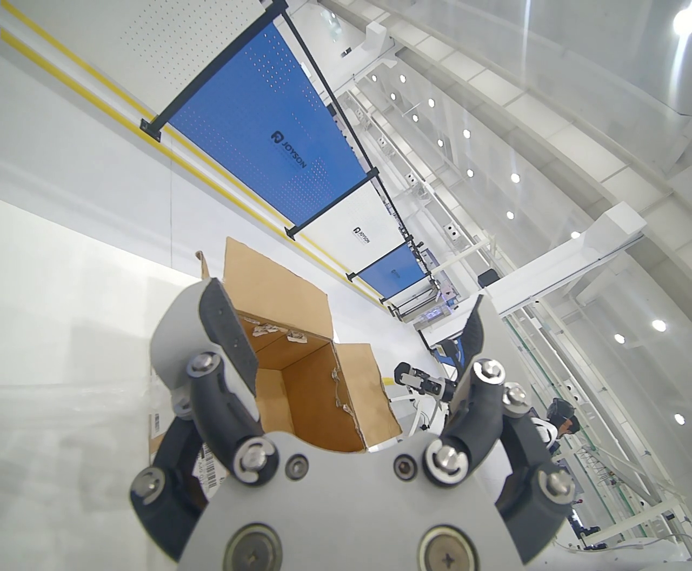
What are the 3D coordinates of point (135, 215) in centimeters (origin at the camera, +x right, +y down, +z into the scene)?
(-108.2, -34.9, 123.4)

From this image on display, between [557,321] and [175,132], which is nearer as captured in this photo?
[175,132]

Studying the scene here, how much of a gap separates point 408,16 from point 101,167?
9872mm

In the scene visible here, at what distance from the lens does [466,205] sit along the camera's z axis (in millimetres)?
7154

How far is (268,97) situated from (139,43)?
78.2cm

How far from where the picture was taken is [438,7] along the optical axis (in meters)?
6.248

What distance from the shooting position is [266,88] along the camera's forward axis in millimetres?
1747

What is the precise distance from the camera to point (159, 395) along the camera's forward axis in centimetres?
37.3

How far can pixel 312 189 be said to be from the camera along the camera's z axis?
2547mm

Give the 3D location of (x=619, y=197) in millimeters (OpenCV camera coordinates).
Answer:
(5667, -1864, 5033)

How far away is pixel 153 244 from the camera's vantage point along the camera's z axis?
4.035ft

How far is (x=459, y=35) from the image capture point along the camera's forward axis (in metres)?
6.425

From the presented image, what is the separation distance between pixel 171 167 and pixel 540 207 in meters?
7.530

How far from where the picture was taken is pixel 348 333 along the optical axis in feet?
9.492

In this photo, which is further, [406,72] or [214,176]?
[406,72]

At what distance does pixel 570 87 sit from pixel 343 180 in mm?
6329

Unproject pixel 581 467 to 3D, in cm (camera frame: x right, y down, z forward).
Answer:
(544.3, 432.6, 556.9)

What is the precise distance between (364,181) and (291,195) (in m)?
0.747

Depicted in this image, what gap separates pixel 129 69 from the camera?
144.8 centimetres

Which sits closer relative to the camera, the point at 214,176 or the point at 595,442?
the point at 214,176

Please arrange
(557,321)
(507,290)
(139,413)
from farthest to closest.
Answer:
(557,321)
(507,290)
(139,413)

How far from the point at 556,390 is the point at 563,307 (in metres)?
2.148

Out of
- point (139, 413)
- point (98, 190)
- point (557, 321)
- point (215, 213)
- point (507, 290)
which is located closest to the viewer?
point (139, 413)
